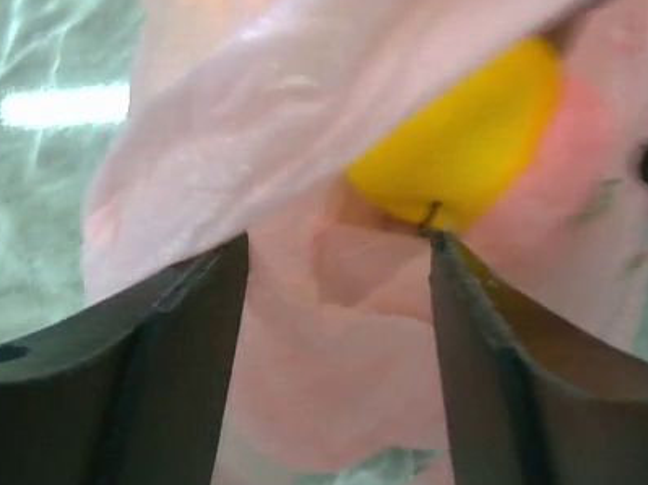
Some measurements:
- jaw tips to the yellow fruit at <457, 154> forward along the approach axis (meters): 0.05
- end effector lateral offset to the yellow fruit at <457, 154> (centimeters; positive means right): +3
